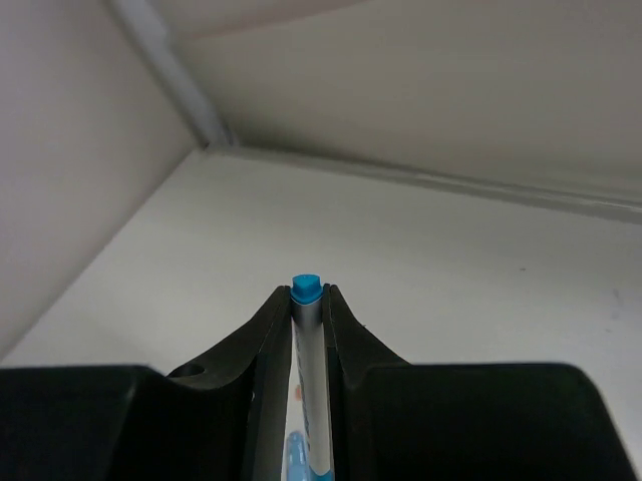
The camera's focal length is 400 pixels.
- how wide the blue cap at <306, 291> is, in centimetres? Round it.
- The blue cap at <306, 291>: about 1 cm.
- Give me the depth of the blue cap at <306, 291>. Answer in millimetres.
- Depth: 135 mm.
